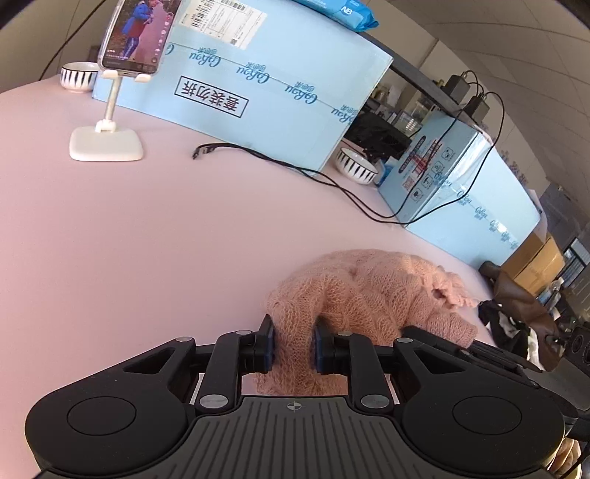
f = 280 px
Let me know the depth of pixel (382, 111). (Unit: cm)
322.6 centimeters.
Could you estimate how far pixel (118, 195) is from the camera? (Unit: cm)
23.0 centimeters.
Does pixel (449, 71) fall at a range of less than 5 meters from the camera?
Yes.
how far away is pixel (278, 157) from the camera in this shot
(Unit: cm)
47.6 centimeters.
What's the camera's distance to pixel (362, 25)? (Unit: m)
0.298 meters.
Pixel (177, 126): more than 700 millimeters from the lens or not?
No.
